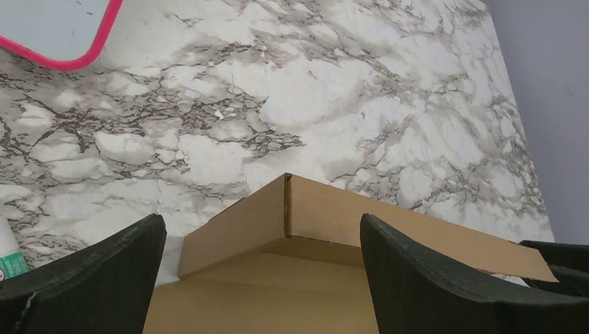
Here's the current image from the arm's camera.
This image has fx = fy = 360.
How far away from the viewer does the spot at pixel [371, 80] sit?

44.7 centimeters

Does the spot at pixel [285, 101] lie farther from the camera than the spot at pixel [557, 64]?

no

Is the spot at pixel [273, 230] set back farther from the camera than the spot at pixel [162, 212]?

no

